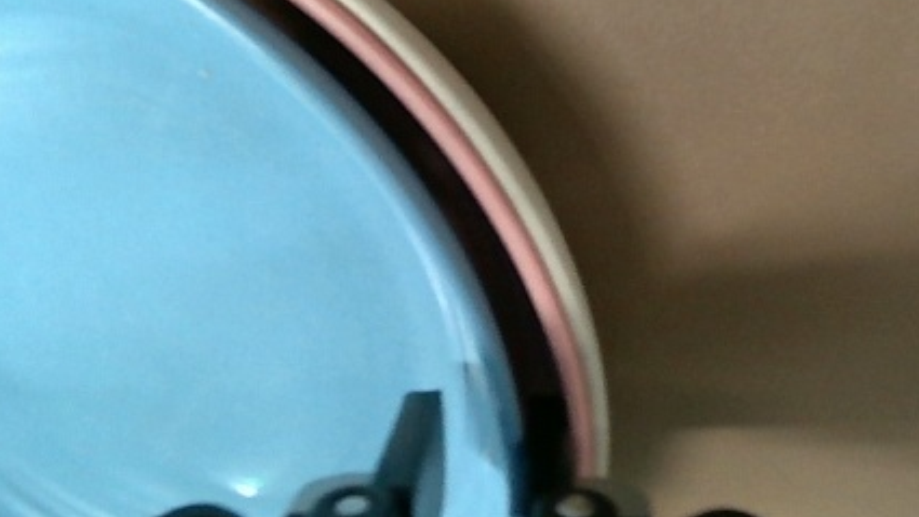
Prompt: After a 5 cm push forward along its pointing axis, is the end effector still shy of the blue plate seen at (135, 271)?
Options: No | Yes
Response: No

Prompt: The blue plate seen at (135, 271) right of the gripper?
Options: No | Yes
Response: No

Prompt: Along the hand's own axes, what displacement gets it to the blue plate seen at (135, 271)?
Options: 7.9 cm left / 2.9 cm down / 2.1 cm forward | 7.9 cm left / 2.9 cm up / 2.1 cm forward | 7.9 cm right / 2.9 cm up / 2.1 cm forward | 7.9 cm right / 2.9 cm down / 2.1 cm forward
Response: 7.9 cm left / 2.9 cm up / 2.1 cm forward

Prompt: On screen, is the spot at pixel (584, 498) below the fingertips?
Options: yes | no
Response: yes

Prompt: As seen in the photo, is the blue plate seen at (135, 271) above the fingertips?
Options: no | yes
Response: yes

